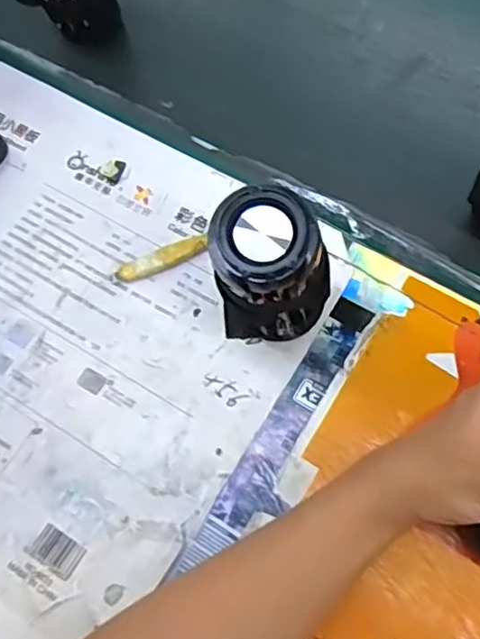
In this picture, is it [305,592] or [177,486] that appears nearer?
[305,592]

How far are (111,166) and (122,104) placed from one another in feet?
0.22

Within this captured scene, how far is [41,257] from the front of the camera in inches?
21.25

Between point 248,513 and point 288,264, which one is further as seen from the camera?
point 248,513

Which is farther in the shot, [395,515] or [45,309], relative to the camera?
[45,309]

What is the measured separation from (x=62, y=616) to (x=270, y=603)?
153 millimetres

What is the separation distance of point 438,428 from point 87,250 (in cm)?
31.8

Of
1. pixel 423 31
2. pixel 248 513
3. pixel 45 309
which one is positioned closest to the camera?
pixel 248 513

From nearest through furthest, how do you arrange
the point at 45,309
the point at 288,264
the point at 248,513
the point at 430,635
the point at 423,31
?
the point at 288,264 < the point at 430,635 < the point at 248,513 < the point at 45,309 < the point at 423,31

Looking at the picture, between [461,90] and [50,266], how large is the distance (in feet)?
1.32

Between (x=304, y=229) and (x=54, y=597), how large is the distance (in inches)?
11.61

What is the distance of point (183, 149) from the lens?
0.55m

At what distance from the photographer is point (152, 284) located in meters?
0.52

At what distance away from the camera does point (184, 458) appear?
46.4cm

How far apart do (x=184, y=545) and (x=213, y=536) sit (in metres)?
0.02

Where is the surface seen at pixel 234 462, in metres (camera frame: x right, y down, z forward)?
(-0.003, 0.100, 0.460)

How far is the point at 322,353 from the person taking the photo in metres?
0.48

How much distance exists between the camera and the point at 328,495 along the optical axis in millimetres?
386

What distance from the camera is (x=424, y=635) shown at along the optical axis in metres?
0.41

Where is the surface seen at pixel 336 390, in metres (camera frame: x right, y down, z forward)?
(0.072, 0.051, 0.465)

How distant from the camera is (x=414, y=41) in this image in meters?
0.58

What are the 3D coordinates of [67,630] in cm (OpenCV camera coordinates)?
(-10.8, 19.6, 43.4)

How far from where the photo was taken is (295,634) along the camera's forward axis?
373 millimetres
